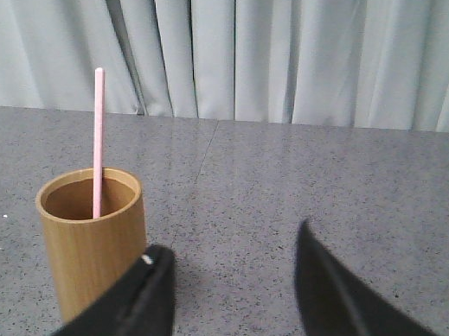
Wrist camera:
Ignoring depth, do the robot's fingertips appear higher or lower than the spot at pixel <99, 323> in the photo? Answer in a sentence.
In the photo, the robot's fingertips appear higher than the spot at pixel <99, 323>.

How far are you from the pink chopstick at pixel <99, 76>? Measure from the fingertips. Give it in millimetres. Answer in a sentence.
The distance separating the pink chopstick at pixel <99, 76> from the fingertips is 300 mm.

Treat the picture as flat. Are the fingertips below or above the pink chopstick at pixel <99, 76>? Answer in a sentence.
The fingertips appear below the pink chopstick at pixel <99, 76> in the picture.

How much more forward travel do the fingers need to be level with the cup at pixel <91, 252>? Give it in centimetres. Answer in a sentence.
Counting only the direction the gripper points, the cup at pixel <91, 252> is ahead of the jaw tips by 17.8 cm.

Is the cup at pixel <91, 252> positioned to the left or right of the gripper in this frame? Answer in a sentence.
Relative to my fingers, the cup at pixel <91, 252> is on my left.

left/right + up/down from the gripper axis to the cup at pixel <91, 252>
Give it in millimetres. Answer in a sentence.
The in-plane displacement from the gripper axis to the cup at pixel <91, 252> amounts to 104 mm to the left and 110 mm down.

